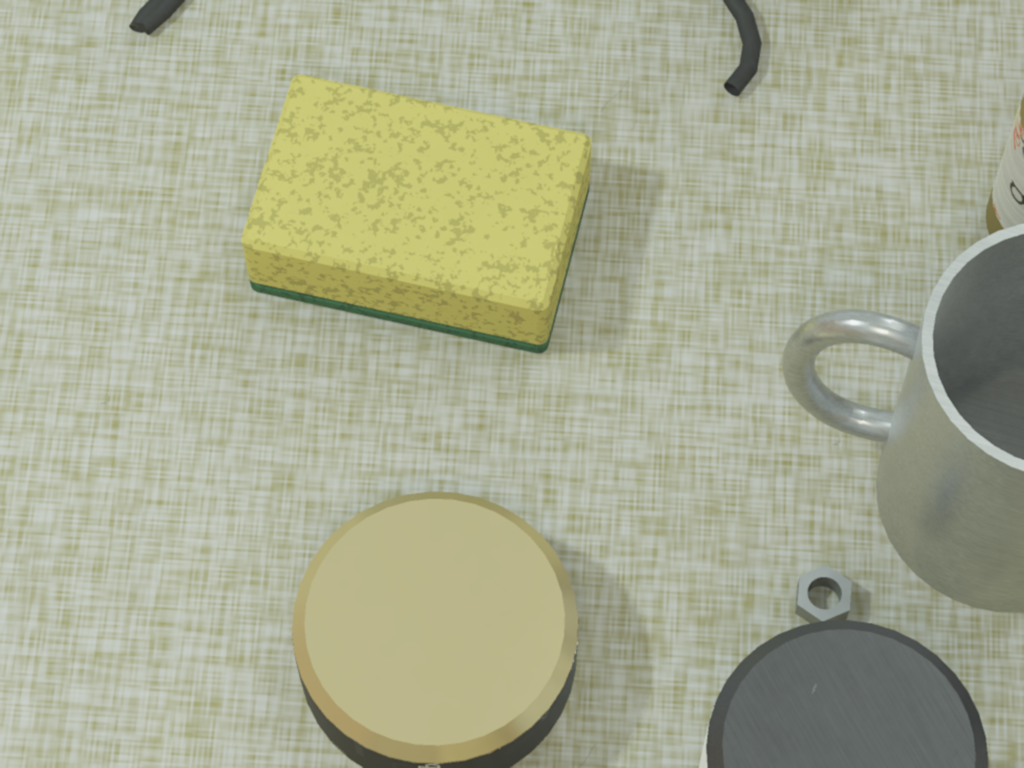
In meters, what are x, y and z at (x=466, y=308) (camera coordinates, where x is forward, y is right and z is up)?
(0.859, -0.014, 0.024)

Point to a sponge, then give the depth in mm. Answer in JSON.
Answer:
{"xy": [418, 213], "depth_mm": 860}

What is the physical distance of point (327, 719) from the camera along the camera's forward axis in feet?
2.616

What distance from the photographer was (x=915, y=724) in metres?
0.713

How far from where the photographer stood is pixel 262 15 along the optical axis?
0.931m

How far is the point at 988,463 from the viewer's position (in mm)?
751

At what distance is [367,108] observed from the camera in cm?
87.6

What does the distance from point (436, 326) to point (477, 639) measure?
4.77 inches

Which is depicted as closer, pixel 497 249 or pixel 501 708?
pixel 501 708

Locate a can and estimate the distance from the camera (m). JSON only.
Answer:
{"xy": [436, 635], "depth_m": 0.802}

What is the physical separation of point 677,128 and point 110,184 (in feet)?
0.623

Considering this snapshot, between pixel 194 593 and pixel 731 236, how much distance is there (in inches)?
8.32

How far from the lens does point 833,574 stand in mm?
838

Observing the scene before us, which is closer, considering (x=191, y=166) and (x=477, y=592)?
(x=477, y=592)

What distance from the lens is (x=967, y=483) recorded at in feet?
2.526

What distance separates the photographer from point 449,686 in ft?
2.611

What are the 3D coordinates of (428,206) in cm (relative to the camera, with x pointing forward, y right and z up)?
(86.1, -2.6, 5.6)

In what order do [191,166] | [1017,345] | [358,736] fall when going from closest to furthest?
[358,736]
[1017,345]
[191,166]

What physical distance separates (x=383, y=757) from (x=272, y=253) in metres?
0.167
